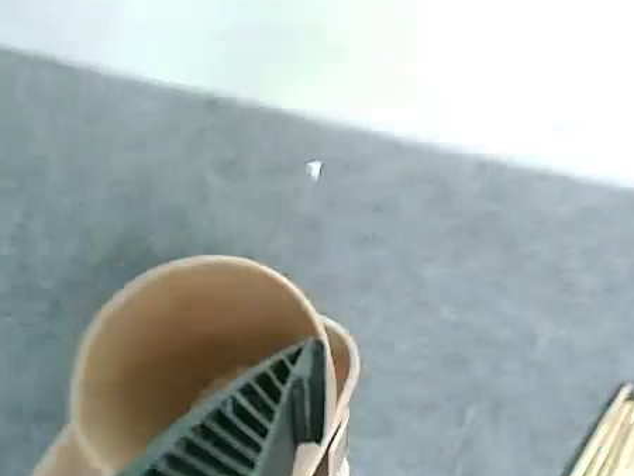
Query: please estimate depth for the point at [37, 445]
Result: About 374 mm
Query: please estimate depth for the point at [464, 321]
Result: About 409 mm
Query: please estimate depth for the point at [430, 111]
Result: About 474 mm
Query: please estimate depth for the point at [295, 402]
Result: About 117 mm
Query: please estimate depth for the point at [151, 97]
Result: About 534 mm
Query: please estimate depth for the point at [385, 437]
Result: About 367 mm
